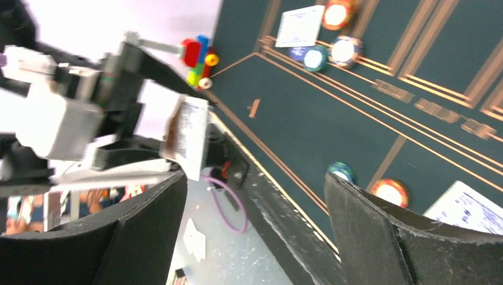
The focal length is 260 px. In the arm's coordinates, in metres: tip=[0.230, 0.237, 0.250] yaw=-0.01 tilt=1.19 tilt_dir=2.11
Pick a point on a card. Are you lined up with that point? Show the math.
Card: at (301, 20)
Spot straight below the gripper: (420, 181)
Offset right in the image ≈ -0.159 m
Offset up in the image ≈ 0.267 m
Image right, in the arm's axes = (cos(yaw), sin(yaw)) = (cos(-0.01), sin(-0.01)) = (1.000, -0.010)
Image up, in the arm's axes = (-sin(yaw), cos(yaw)) = (0.010, 1.000)
Move = offset right × image right + offset up × image up = -0.159 × (1.000, -0.010) + 0.267 × (0.010, 1.000) = (-0.156, 0.269) m
New position = tip + move = (0.230, 0.237) + (-0.156, 0.269) = (0.074, 0.506) m
Length of the move = √((-0.156)² + 0.269²) = 0.311 m
Lined up (within 0.02 m)? 0.311 ≥ 0.02, so no
